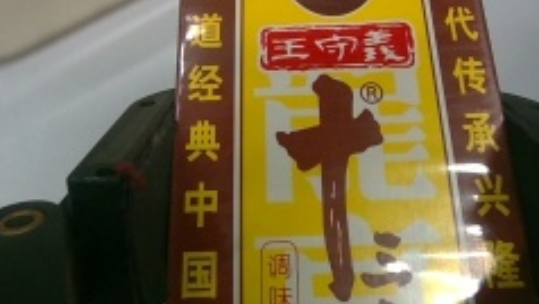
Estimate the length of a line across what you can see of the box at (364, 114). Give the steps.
Physical size ≈ 5.3 cm
Opposite edges: (177, 114), (501, 114)
Apparent size = 501 − 177 = 324 px
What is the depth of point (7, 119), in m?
0.185
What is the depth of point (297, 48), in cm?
8.4
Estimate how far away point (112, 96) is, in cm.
19.5
